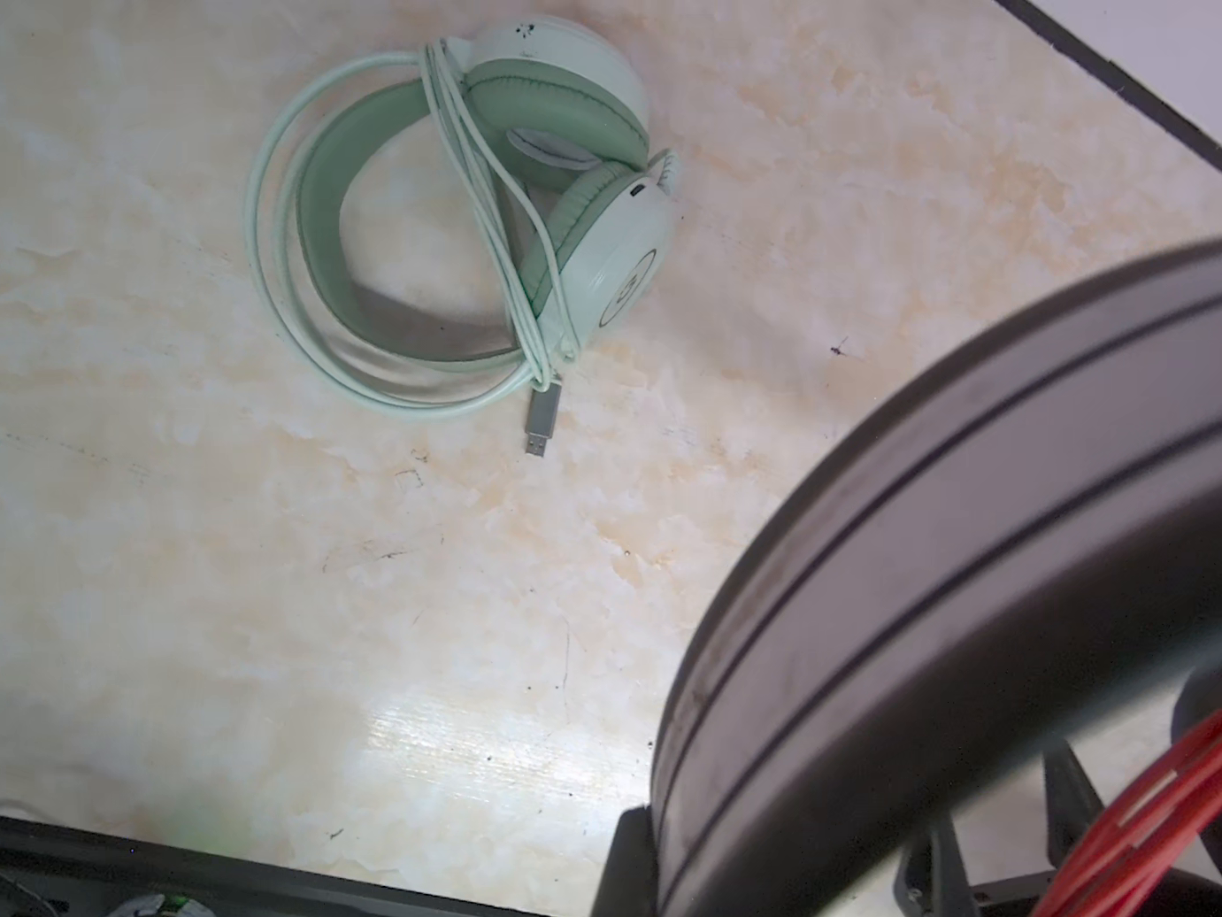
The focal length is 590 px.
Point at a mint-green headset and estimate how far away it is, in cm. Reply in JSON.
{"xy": [530, 94], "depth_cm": 28.4}
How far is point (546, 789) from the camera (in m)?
0.391
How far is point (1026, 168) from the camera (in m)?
0.476
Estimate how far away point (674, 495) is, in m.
0.408
